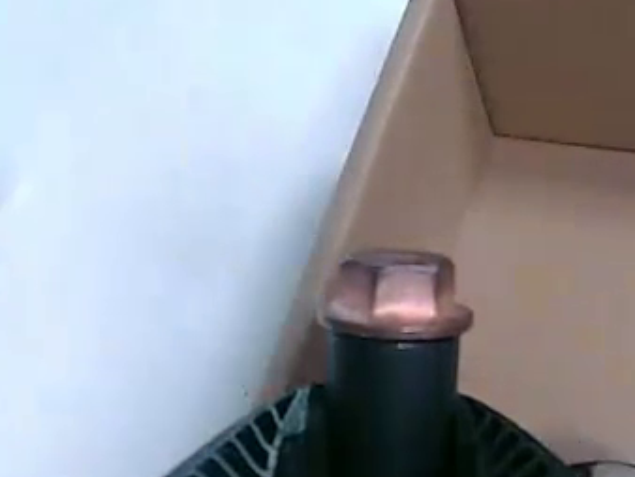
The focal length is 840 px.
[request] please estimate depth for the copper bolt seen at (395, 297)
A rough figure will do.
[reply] 122 mm from the camera.
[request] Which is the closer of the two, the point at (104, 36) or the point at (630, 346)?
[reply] Going with the point at (630, 346).
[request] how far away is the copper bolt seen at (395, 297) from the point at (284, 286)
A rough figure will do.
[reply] I'd say 86 mm.
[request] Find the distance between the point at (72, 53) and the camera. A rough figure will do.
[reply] Close to 277 mm.
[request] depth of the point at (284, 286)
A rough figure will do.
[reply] Close to 206 mm.
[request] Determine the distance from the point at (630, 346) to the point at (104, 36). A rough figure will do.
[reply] They're about 189 mm apart.
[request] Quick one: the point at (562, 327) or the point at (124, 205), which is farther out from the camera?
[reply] My answer is the point at (124, 205).
